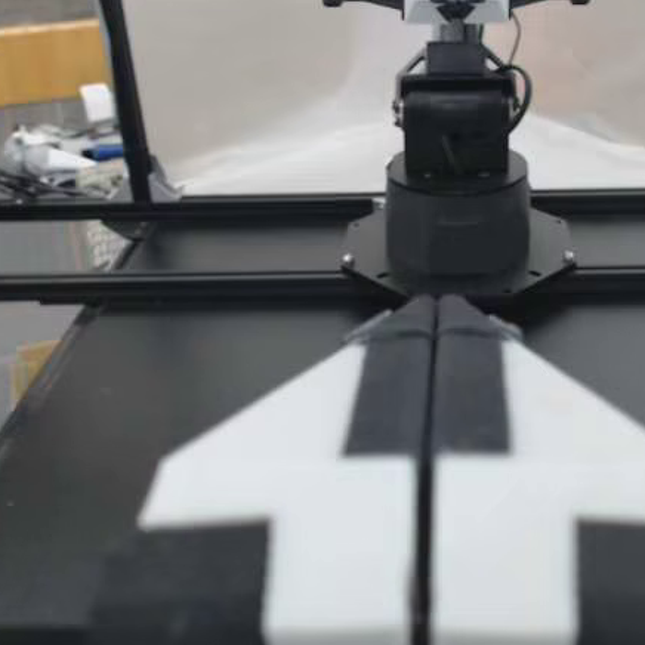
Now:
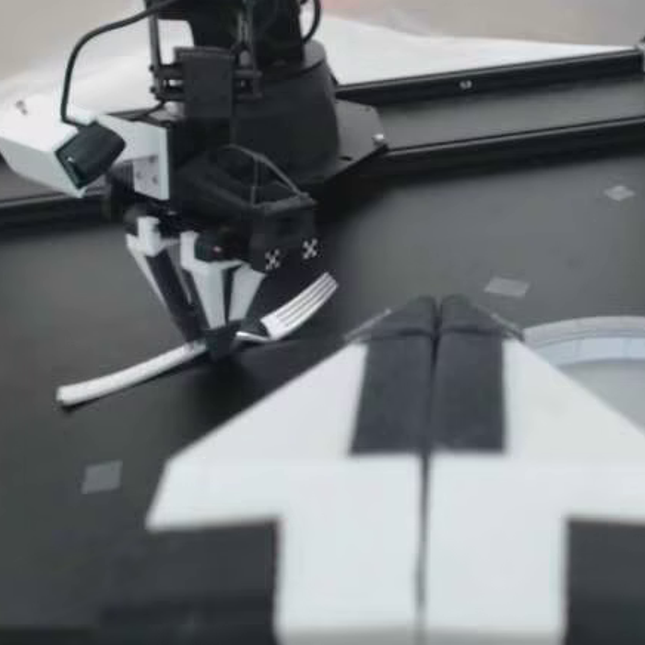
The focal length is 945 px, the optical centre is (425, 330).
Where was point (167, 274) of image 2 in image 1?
hidden
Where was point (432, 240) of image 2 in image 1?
[615, 372]
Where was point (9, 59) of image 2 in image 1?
[226, 132]
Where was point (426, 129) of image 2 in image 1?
[615, 247]
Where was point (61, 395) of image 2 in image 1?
hidden
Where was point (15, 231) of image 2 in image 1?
[216, 305]
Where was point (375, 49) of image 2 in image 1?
[568, 152]
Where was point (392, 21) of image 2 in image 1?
[588, 125]
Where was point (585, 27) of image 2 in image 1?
out of view
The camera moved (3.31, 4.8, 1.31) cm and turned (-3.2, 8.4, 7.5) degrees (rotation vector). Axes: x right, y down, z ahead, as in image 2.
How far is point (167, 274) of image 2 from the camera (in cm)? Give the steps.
Match in image 1: hidden, so can't triangulate
Depth by eye ≈ 55.1 cm
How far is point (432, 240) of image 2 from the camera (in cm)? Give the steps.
Match in image 1: (615, 372)
Lens distortion: small
Without the rotation = (615, 372) rotated by (3.2, -8.4, -7.5) degrees = (475, 303)
Parallax in y = 303 - 240 = 63 px
Pixels from centre = 303 - 330 = -27 px
Depth = (focal length × move down - pixels from centre × move ahead) / parallax = (945 × 4.8 - (-27) × 1.31) / 63 = (4536 - (-35.37)) / 63 = 4571.37 / 63 = 72.6 cm
